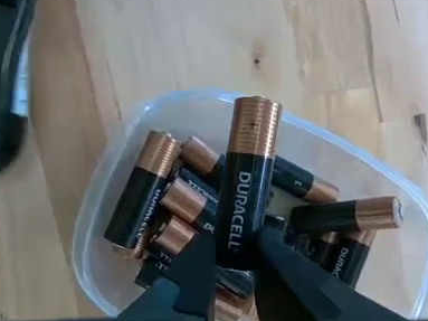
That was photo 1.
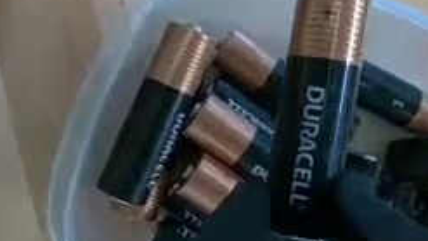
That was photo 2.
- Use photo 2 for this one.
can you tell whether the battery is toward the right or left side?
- Left.
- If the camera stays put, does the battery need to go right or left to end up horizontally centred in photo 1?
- Right.
